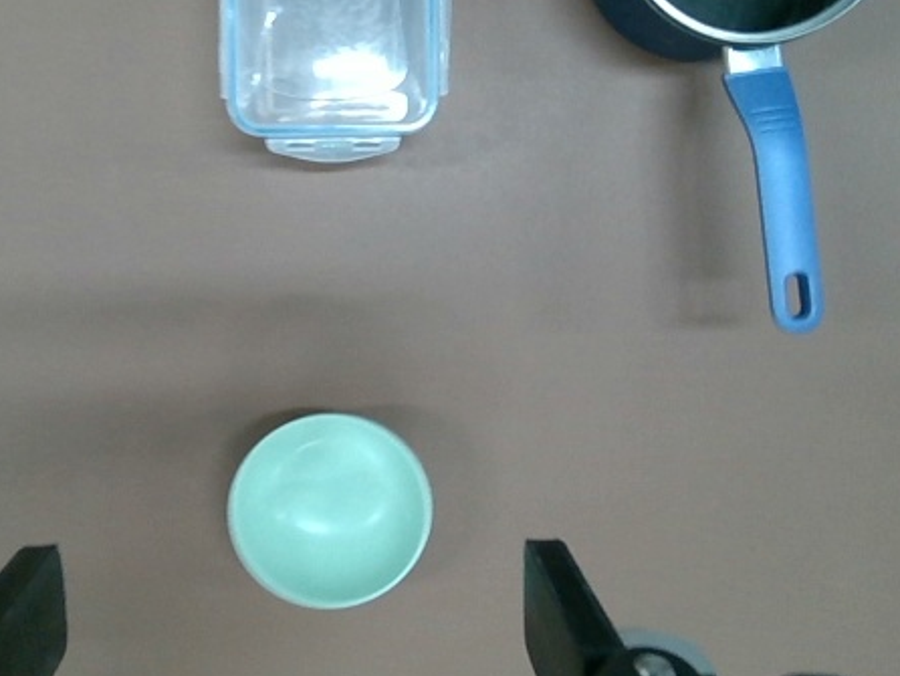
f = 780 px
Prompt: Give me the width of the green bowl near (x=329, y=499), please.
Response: Close to 13.9cm.

